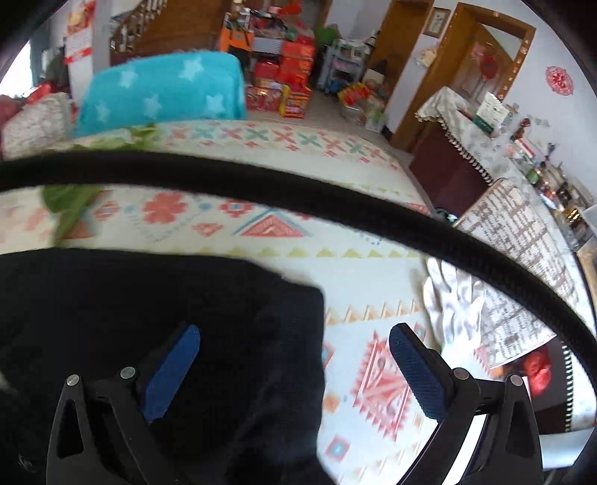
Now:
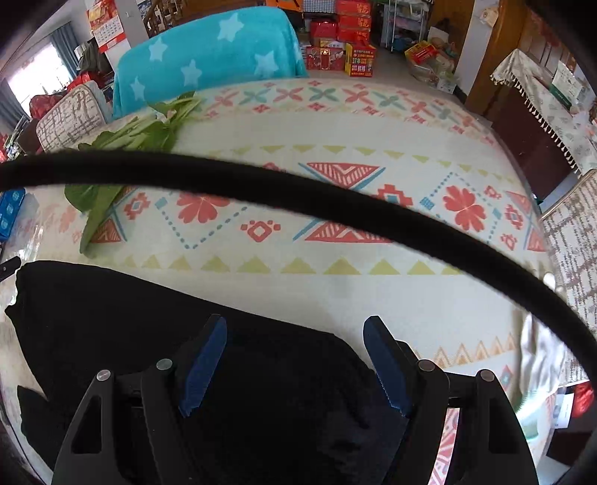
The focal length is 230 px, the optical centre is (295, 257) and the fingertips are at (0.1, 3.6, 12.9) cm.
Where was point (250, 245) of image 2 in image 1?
[200, 239]
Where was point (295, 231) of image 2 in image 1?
[233, 229]
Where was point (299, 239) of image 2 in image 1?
[236, 235]
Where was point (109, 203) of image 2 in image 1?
[80, 207]
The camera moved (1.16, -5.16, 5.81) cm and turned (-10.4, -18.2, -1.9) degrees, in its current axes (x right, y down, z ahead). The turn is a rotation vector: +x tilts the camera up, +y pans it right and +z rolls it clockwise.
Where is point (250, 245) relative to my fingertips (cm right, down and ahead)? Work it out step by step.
In image 1: (200, 239)
Lens distortion: small
Corrected for the turn = (200, 239) rotated by (10.4, 18.2, 1.9) degrees = (278, 197)
Shift in y = 197 - 245 = -48 px
Pixels from centre = 197 - 257 = -60 px
Depth = (focal length * move down - pixels from centre * move ahead) / shift = (230 * (-5.16) - (-60) * 5.81) / (-48) = (-1186.8 - (-348.6)) / (-48) = -838.2 / (-48) = 17.5 cm
Right of the camera = (x - centre x) * depth / focal length = (250 - 295) * 17.5 / 230 = -3.4 cm
Down from the camera = (y - centre y) * depth / focal length = (245 - 257) * 17.5 / 230 = -0.9 cm
From the fingertips = (right, down, depth) - fingertips = (-3.4, -0.9, 17.5) - (0.1, 3.6, 12.9) = (-3.5, -4.5, 4.6) cm
Between the fingers? no
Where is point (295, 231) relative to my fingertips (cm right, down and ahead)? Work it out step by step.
In image 1: (233, 229)
Lens distortion: small
Corrected for the turn = (233, 229) rotated by (10.4, 18.2, 1.9) degrees = (308, 186)
Shift in y = 186 - 231 = -45 px
Pixels from centre = 186 - 257 = -71 px
Depth = (focal length * move down - pixels from centre * move ahead) / shift = (230 * (-5.16) - (-71) * 5.81) / (-45) = (-1186.8 - (-412.51)) / (-45) = -774.29 / (-45) = 17.2 cm
Right of the camera = (x - centre x) * depth / focal length = (295 - 295) * 17.2 / 230 = 0.0 cm
Down from the camera = (y - centre y) * depth / focal length = (231 - 257) * 17.2 / 230 = -1.9 cm
From the fingertips = (right, down, depth) - fingertips = (0.0, -1.9, 17.2) - (0.1, 3.6, 12.9) = (-0.1, -5.5, 4.3) cm
Between the fingers? no
